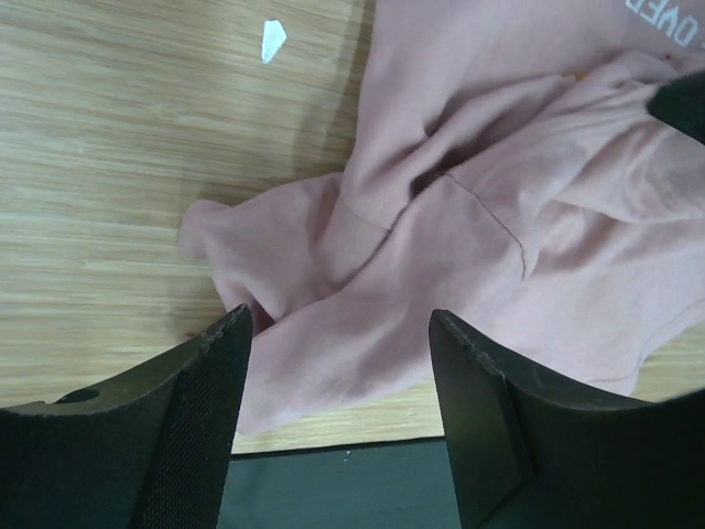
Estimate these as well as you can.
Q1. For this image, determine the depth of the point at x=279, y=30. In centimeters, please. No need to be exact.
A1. About 17 centimeters from the camera.

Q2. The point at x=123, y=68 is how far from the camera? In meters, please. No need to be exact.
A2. Maybe 0.16 meters.

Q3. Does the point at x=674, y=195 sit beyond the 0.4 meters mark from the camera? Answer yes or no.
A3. No.

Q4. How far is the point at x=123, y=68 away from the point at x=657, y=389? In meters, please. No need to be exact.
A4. Roughly 0.45 meters.

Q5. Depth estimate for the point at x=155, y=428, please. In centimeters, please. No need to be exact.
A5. About 7 centimeters from the camera.

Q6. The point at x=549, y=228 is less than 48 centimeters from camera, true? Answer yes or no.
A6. Yes.

